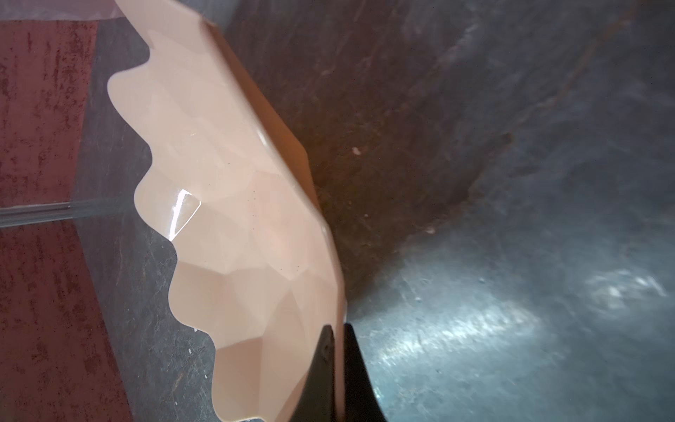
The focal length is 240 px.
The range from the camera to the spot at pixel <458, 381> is 0.14 m.
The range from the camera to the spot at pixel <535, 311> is 0.11 m.
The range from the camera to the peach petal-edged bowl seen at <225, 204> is 0.21 m.
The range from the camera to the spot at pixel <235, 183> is 0.20 m.
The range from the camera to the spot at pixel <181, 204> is 0.22 m.
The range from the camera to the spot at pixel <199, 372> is 0.34 m.
